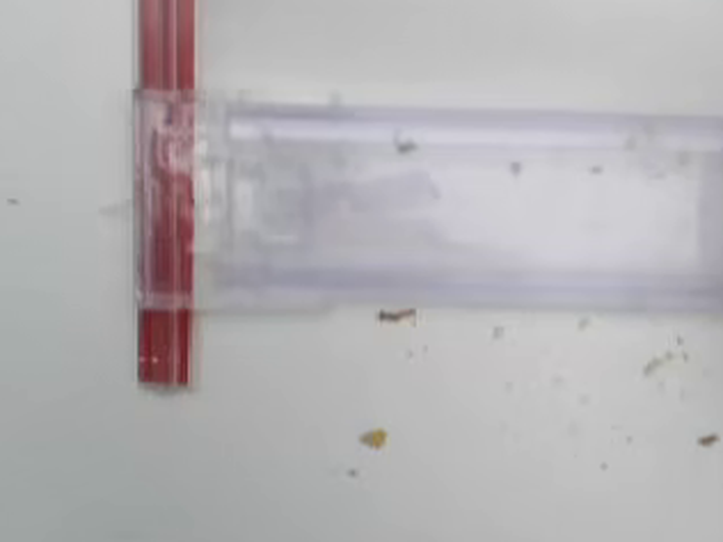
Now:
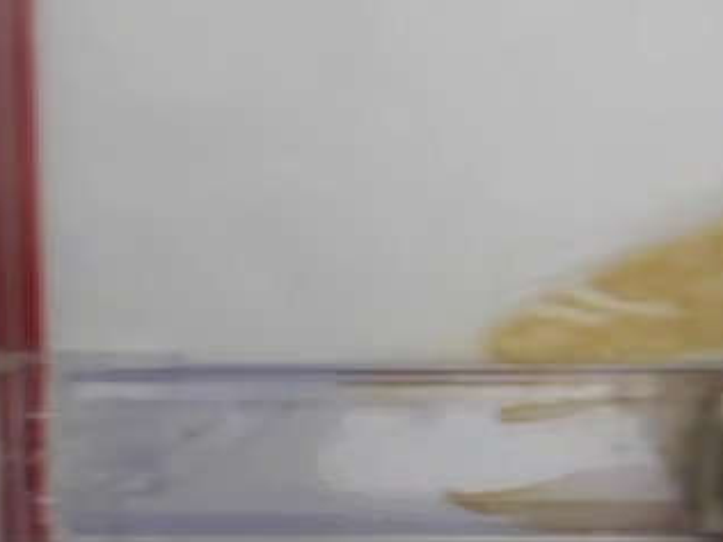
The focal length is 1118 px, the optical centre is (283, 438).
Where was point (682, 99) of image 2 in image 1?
out of view
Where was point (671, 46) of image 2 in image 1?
out of view
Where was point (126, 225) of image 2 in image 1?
out of view
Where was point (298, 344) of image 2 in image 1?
out of view
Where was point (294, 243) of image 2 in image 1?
out of view
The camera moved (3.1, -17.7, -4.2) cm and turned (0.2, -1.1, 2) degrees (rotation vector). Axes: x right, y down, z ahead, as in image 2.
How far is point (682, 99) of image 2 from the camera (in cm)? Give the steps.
In image 1: out of view, so can't triangulate
Depth: about 19.4 cm
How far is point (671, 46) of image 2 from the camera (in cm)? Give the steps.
In image 1: out of view, so can't triangulate
Depth: about 19.1 cm
